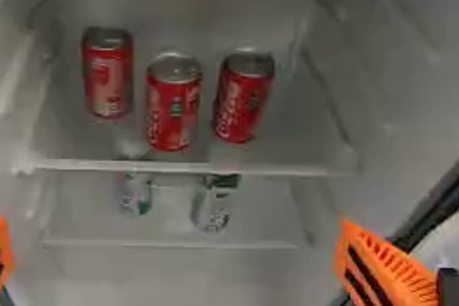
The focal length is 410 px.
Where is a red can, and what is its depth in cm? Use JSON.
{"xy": [247, 75], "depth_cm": 42.9}
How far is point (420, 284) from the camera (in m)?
0.134
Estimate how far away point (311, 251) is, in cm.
61.5
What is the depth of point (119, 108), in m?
0.501
